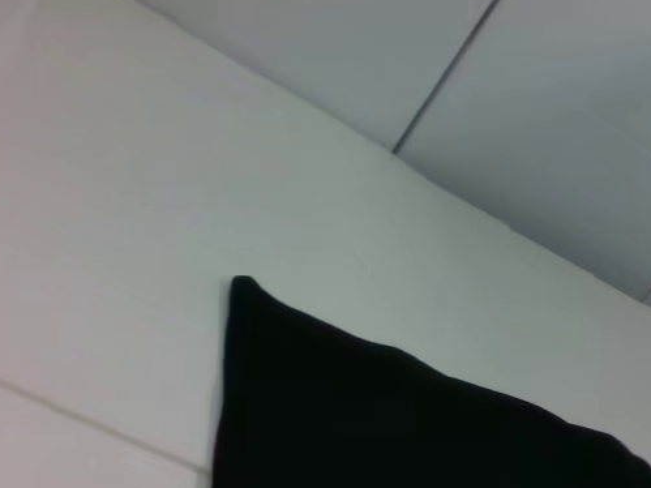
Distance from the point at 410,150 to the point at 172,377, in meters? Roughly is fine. roughly 0.54 m
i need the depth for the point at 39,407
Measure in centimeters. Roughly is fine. It's 28 cm away.
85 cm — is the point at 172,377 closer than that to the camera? yes
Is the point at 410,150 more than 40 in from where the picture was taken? no
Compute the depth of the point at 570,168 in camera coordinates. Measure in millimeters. About 837 mm.
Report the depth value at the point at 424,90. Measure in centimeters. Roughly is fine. I'd estimate 80 cm.
